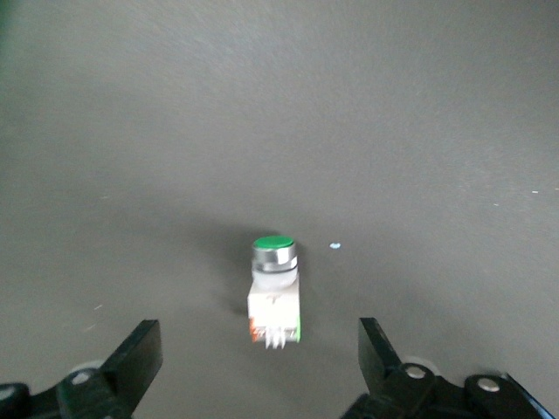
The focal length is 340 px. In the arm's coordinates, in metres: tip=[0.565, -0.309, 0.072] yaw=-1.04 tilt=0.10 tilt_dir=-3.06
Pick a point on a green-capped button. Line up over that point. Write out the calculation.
Green-capped button: pixel (273, 291)
Going straight down, the gripper lands at: (268, 303)
Gap right in the image ≈ 0.004 m
Gap up in the image ≈ 0.007 m
Image right, in the arm's axes = (cos(yaw), sin(yaw)) = (cos(-1.04), sin(-1.04)) = (0.506, -0.862)
Image up, in the arm's axes = (-sin(yaw), cos(yaw)) = (0.862, 0.506)
Move = gap right * image right + gap up * image up = 0.004 * (0.506, -0.862) + 0.007 * (0.862, 0.506) = (0.008, 0.000) m
Goal = tip + move = (0.565, -0.309) + (0.008, 0.000) = (0.573, -0.309) m
Distance to move = sqrt(0.008^2 + 0.000^2) = 0.008 m
Lined up before moving (within 0.02 m)? 0.008 < 0.02, so yes
